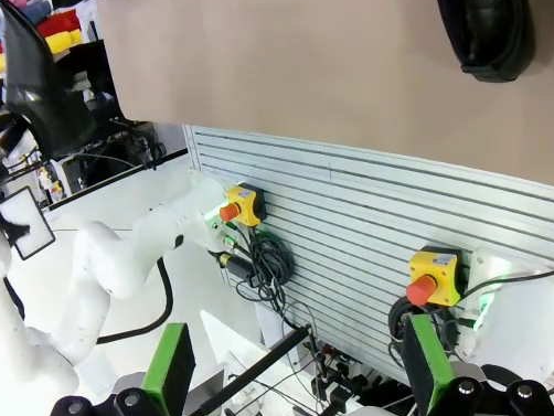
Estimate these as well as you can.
Input: Pixel (x=531, y=252) is how far from the camera? Give it in cm.
Output: 50.2 centimetres
Input: Pixel (x=383, y=294) is how far from the camera? Give it in cm.
Output: 78.3 centimetres
Input: Pixel (x=117, y=281) is how far from the camera? Give it in cm.
Output: 82.6 centimetres
Input: Pixel (x=106, y=136) is how far from the camera? Give it in cm.
Output: 320.7 centimetres
Input: Pixel (x=203, y=67) is how far from the camera? Give it in cm.
Output: 66.7 centimetres
Input: Pixel (x=546, y=0) is how far from the camera? Give it in cm.
Output: 26.1 centimetres
Input: camera to pixel (x=357, y=265) distance pls
Give it in cm.
Output: 80.5 centimetres
Input: I want to know how far pixel (x=203, y=67) is from pixel (x=357, y=265). Give it in cm.
Output: 48.7 centimetres
